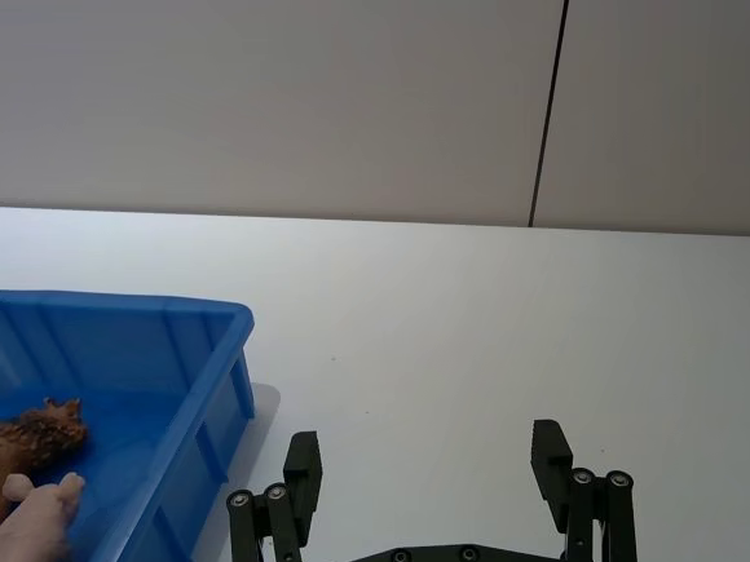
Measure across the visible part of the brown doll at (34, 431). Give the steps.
Real size ≈ 3.2 cm
Opposite edges: (25, 412), (51, 464)
Size in the image = √((51 - 25)² + (464 - 412)²) = 58 px
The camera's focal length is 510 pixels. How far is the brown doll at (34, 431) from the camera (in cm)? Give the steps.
Depth = focal length × real size / size in the image = 510 × 3.2 / 58 = 28.1 cm
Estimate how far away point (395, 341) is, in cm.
38.1
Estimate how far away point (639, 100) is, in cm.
45.1
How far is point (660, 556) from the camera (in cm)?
25.2
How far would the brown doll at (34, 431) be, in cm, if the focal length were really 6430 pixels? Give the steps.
Depth = focal length × real size / size in the image = 6430 × 3.2 / 58 = 354.8 cm
